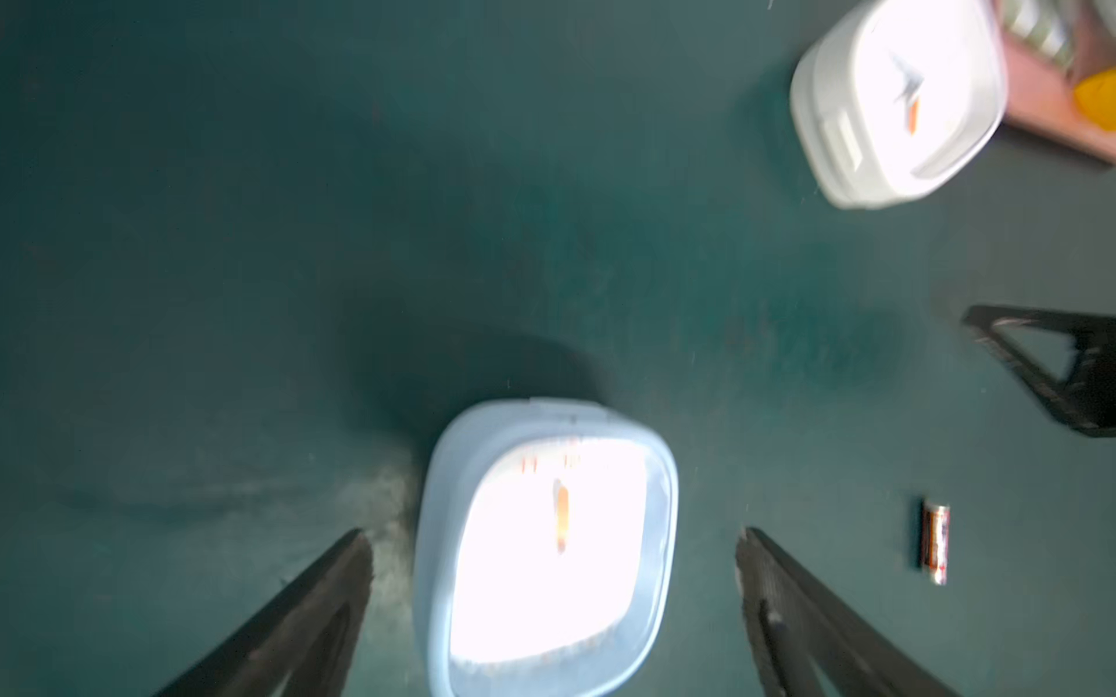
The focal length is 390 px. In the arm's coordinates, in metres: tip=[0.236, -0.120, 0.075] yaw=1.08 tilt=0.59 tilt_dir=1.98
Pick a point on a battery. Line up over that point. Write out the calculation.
Battery: at (936, 514)
Spot straight below the gripper: (490, 472)
Error right in the picture ≈ 0.305 m
Error up in the picture ≈ -0.066 m
Picture right, in the arm's axes = (cos(yaw), sin(yaw)) = (cos(1.08), sin(1.08)) = (0.471, 0.882)
Picture up, in the arm's axes = (-sin(yaw), cos(yaw)) = (-0.882, 0.471)
Move = error right × picture right + error up × picture up = 0.305 × (0.471, 0.882) + (-0.066) × (-0.882, 0.471) = (0.202, 0.238) m
New position = tip + move = (0.236, -0.120) + (0.202, 0.238) = (0.438, 0.118) m
Length of the move = √(0.202² + 0.238²) = 0.312 m
Lined up before moving (within 0.02 m)? 0.312 ≥ 0.02, so no
